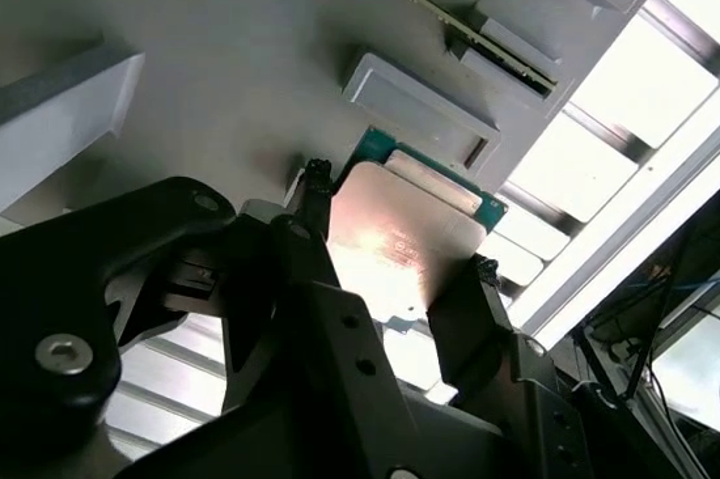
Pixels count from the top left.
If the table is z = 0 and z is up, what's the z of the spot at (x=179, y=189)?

It's 0.10 metres up.

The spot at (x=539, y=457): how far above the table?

It's 0.15 metres up.

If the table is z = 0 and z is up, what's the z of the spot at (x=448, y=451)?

It's 0.15 metres up.

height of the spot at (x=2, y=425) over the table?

Its height is 0.16 metres.

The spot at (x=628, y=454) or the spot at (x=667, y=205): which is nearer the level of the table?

The spot at (x=667, y=205) is lower.

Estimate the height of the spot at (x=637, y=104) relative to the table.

Its height is 0.00 metres.

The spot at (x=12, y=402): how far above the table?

It's 0.16 metres up.

